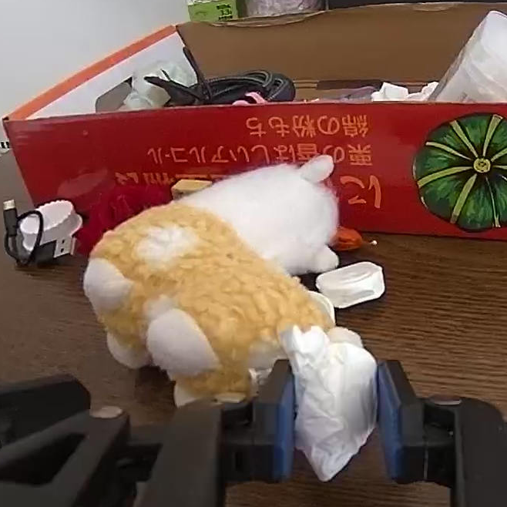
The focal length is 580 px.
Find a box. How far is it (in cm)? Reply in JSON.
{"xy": [72, 152], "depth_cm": 31.0}
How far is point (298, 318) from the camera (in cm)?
17.2
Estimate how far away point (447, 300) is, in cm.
24.0
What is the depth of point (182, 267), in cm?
18.5
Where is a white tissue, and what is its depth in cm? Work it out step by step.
Location: (334, 375)
Edges: (326, 333), (345, 465)
Span in the image = √((345 − 326)² + (465 − 333)²) = 133 px
Real span ≈ 3.4 cm
Depth = focal length × real span / span in the image = 580 × 3.4 / 133 = 14.8 cm
